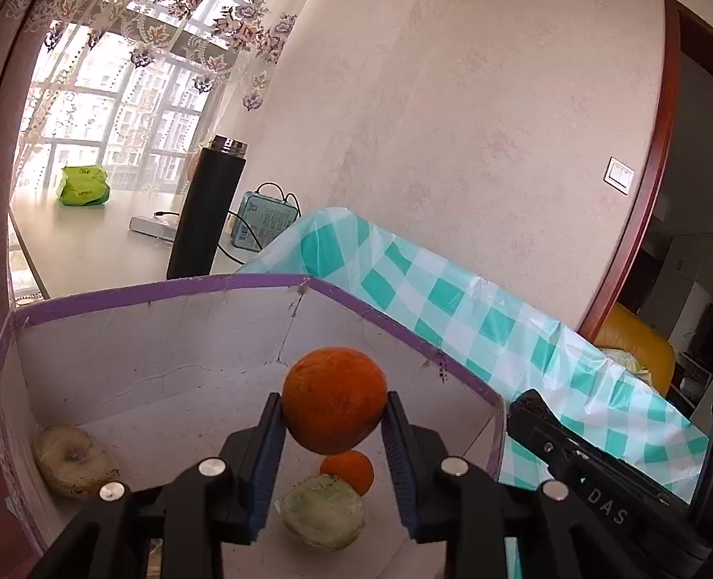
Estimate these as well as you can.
In camera coordinates, the spot at (x=417, y=484) has a depth of 6.9 centimeters.
The camera is separated from the spot at (x=353, y=226) by 46.4 centimeters.
Of the two, the spot at (x=397, y=128) and the spot at (x=256, y=227), the farther is the spot at (x=397, y=128).
In this image, the depth of the spot at (x=522, y=335) is roughly 59.3 centimeters.
Of the spot at (x=229, y=194) and the spot at (x=67, y=404), the camera is farther from the spot at (x=229, y=194).
The direct distance between the spot at (x=522, y=335) and the spot at (x=256, y=227) works out to 59.6 centimeters.
The spot at (x=229, y=194) lies at a distance from the spot at (x=417, y=484) of about 45.4 centimeters.
